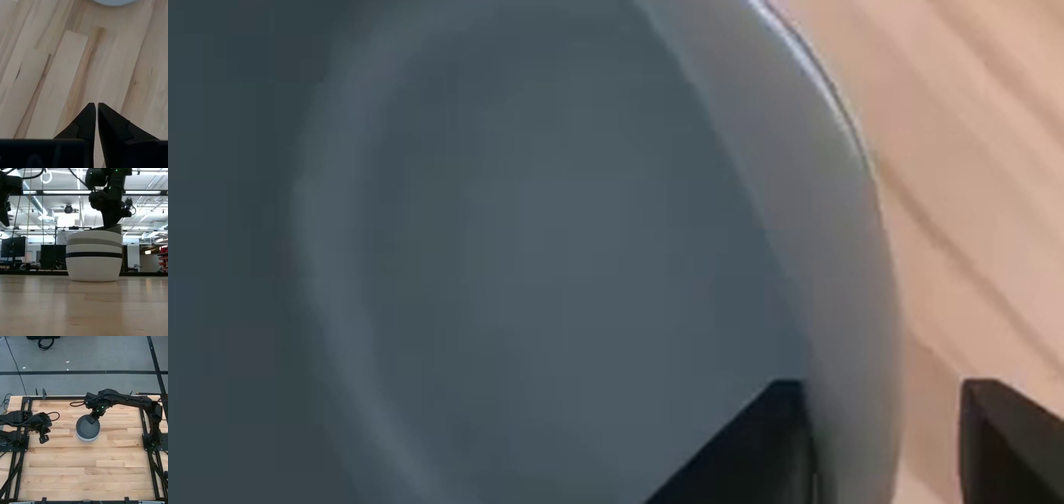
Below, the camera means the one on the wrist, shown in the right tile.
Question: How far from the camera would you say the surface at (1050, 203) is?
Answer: approx. 24.4 centimeters

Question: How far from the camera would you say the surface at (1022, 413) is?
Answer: approx. 9.1 centimeters

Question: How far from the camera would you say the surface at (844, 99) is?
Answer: approx. 25.4 centimeters

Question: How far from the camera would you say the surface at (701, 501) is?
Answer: approx. 7.5 centimeters

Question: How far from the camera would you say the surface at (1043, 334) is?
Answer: approx. 25.0 centimeters

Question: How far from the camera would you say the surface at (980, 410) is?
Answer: approx. 9.4 centimeters

